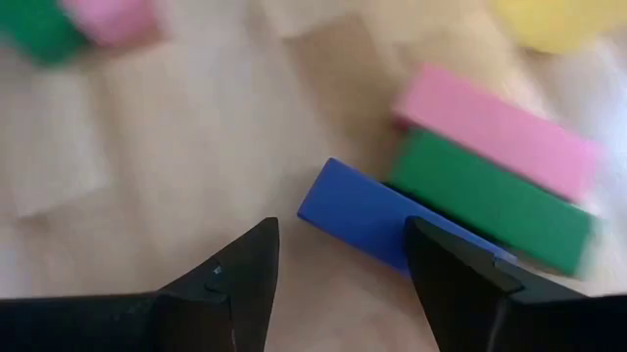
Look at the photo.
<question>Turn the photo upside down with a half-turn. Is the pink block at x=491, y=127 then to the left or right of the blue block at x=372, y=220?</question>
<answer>Left.</answer>
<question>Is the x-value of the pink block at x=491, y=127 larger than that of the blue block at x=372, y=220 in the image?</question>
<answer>Yes.</answer>
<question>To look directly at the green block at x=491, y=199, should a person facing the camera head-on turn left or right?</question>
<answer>Left.</answer>
